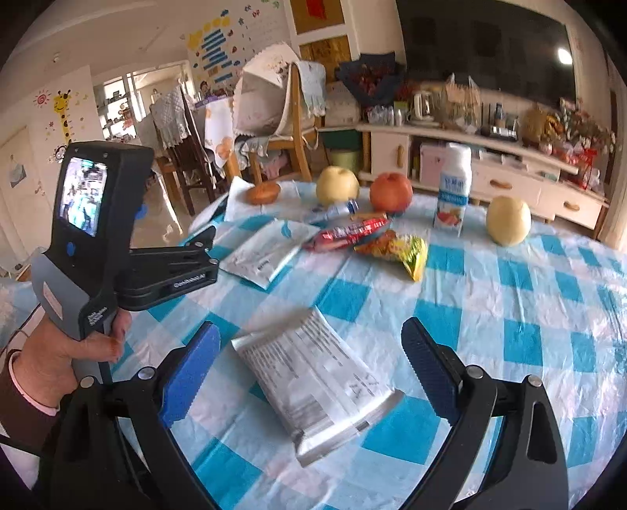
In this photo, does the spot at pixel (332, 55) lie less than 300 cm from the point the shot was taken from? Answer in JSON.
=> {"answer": true}
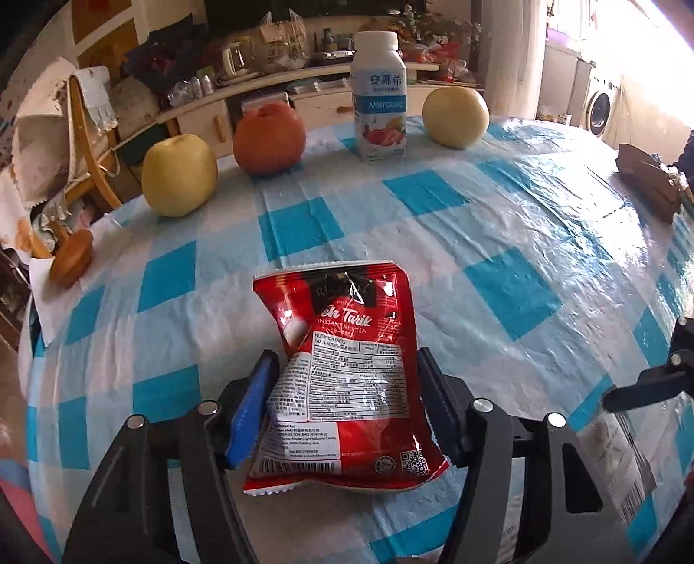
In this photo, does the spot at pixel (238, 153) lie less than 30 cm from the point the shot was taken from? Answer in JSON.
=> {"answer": true}
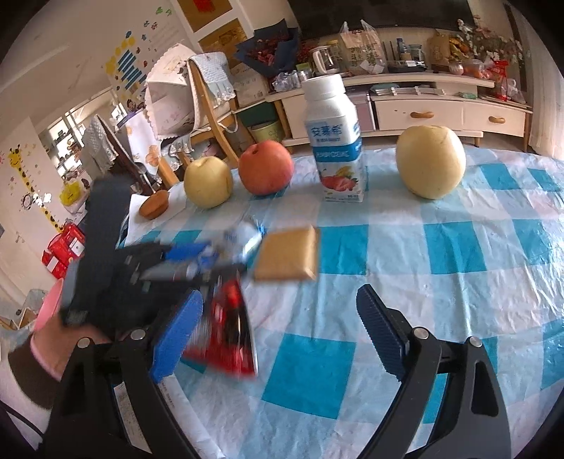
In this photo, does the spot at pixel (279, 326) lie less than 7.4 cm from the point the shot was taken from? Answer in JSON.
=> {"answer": false}
